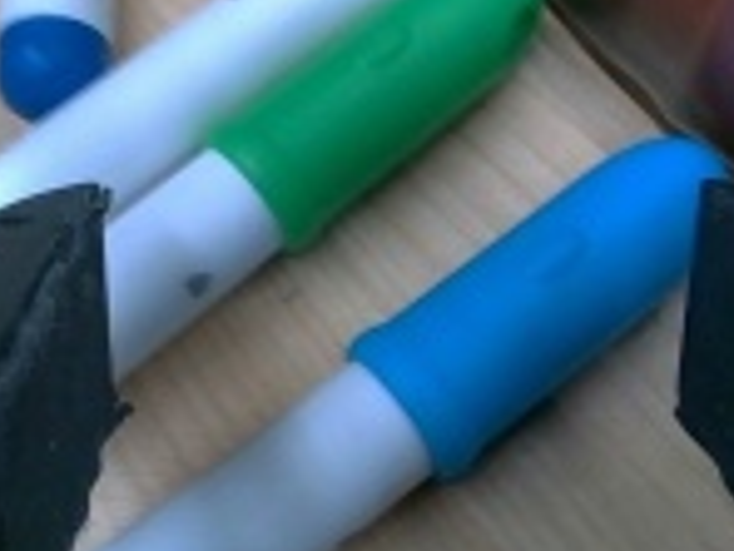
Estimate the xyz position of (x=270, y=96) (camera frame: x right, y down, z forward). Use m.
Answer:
(-0.011, -0.021, 0.125)

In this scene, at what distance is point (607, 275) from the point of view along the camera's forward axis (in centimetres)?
11.8

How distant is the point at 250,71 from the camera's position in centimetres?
12.7

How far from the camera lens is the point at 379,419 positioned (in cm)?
11.1

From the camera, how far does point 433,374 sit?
11.3 centimetres

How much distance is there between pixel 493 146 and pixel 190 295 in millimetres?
45

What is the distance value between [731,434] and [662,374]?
0.124ft

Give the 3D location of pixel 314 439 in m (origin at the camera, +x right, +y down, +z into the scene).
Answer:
(-0.005, 0.016, 0.110)

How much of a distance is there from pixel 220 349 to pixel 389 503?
2.8 centimetres

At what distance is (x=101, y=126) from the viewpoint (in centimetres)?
12.3

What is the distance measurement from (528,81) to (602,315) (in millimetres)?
38

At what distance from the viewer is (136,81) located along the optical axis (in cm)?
12.5

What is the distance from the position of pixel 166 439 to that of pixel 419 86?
5.0cm

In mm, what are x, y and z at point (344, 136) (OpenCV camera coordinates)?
(-3, -16, 123)

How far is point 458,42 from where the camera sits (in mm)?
128

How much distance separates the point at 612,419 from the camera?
4.89 inches

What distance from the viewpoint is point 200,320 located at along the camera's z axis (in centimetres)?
12.9

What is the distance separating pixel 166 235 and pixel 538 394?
0.043 meters
